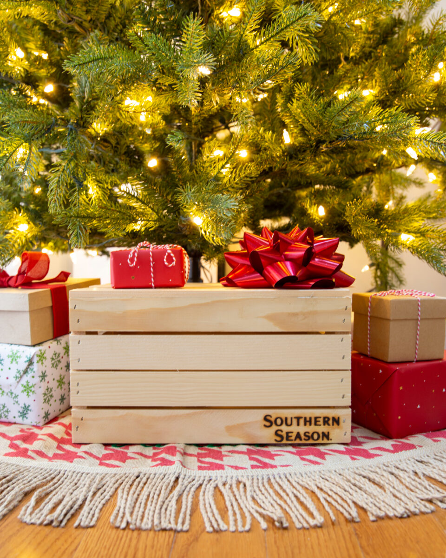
Tell me how long the wooden crate is, end to end.
[A] 41.0 cm [B] 26.3 cm
-> [A]
I wonder which is bigger, the crate slat seen at x=211, y=351 or the red wrapped gift seen at x=149, y=267.
[A] the red wrapped gift [B] the crate slat
-> [B]
How far does the large red bow seen at x=286, y=261 extend at its longest?
[A] 17.8 cm [B] 37.7 cm [C] 8.4 cm
-> [A]
Estimate how far from the lens the large red bow seen at x=286, y=261 is.
[A] 173.2 cm [B] 366.2 cm [C] 81.9 cm
-> [C]
